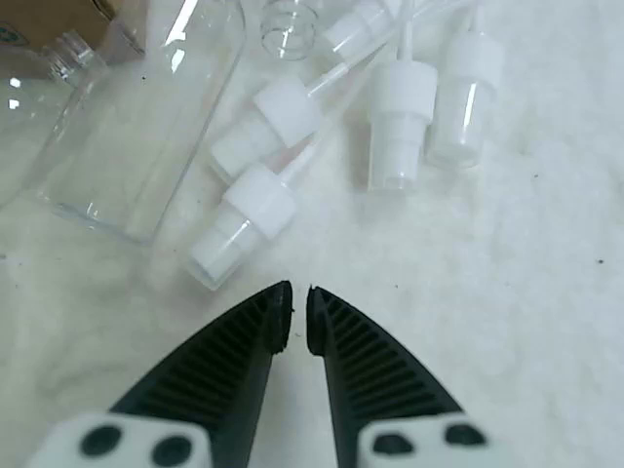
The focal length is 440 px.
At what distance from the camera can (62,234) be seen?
0.17m

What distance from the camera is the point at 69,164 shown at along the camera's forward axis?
0.574 ft

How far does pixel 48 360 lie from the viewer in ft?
0.55

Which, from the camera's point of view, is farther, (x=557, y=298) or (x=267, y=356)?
(x=557, y=298)

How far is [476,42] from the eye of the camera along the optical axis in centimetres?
16.8

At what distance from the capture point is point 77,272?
0.17m

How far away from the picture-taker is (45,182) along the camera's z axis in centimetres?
17.4

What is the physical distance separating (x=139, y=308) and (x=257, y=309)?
7.2 centimetres

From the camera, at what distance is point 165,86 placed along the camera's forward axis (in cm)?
18.0

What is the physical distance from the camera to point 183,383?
0.09 m

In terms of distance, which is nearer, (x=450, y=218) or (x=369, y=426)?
(x=369, y=426)

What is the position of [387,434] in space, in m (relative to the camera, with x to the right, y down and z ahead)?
(0.012, 0.034, 0.076)

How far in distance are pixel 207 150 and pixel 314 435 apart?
11.7 cm

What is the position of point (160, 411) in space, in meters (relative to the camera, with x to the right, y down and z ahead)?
(-0.030, 0.034, 0.083)

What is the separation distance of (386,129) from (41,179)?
136mm

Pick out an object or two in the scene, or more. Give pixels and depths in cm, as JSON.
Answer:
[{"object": "loose spray tops", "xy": [244, 223], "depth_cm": 16.0}]

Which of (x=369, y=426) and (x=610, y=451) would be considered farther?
(x=610, y=451)

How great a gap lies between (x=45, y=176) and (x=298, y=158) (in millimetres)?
100
